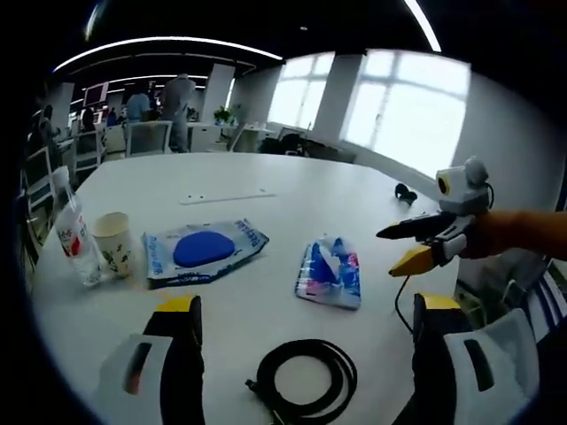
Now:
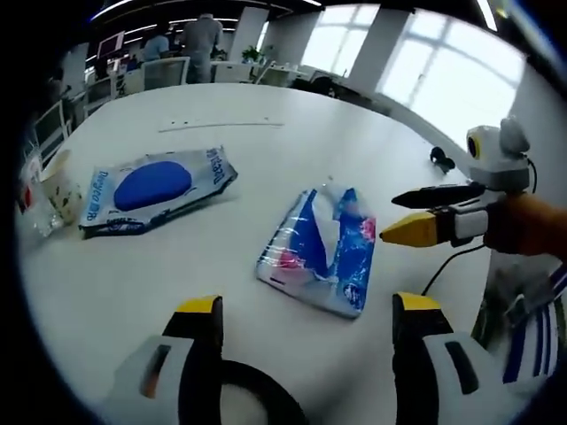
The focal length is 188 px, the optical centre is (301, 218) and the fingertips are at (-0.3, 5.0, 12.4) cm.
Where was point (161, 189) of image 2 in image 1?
[213, 251]
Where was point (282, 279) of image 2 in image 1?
[313, 292]
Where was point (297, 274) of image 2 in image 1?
[322, 287]
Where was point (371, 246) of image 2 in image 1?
[357, 270]
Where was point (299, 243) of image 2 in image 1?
[315, 274]
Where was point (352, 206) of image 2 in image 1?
[341, 249]
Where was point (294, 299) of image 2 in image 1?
[321, 304]
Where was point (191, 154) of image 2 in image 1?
[224, 225]
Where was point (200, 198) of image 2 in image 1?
[247, 257]
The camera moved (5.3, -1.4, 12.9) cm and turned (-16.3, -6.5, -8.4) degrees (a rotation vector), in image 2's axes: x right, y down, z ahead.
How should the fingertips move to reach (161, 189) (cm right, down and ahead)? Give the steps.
Match in image 1: (213, 251)
Lens distortion: too large to triangulate
Estimated depth ~ 17.2 cm
Right of the camera ~ -16.3 cm
Down from the camera ~ -3.4 cm
Offset = (right, down, depth) - fingertips = (-16.3, -3.4, 17.2) - (-0.3, 5.0, 12.4) = (-16.0, -8.4, 4.8) cm
Between the fingers? no
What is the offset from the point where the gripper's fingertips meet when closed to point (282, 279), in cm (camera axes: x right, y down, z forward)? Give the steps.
Match in image 1: (313, 292)
Lens distortion: small
Without the rotation = (313, 292) rotated by (16.3, 6.5, 8.4) degrees = (327, 238)
Shift in x = 327 - 282 = 45 px
Pixels from centre = 327 - 301 = 26 px
Depth = (focal length * move right - pixels from centre * move ahead) / shift = (188 * 5.3 - 26 * 12.9) / 45 = (996.4 - 335.4) / 45 = 661 / 45 = 14.7 cm
Right of the camera ~ -1.6 cm
Down from the camera ~ 4.9 cm
Offset = (right, down, depth) - fingertips = (-1.6, 4.9, 14.7) - (-0.3, 5.0, 12.4) = (-1.3, -0.1, 2.3) cm
Between the fingers? no
